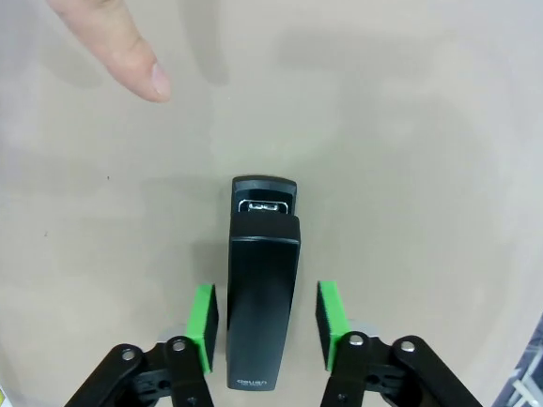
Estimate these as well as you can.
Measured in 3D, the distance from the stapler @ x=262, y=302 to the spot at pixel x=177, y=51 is 0.12 m.
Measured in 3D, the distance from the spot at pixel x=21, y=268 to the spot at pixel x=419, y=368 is 0.23 m.
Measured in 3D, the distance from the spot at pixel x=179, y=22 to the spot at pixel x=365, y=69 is 0.10 m.
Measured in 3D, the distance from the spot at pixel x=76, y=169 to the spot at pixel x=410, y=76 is 0.19 m.
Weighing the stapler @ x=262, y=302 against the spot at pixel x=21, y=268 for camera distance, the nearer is the stapler @ x=262, y=302.
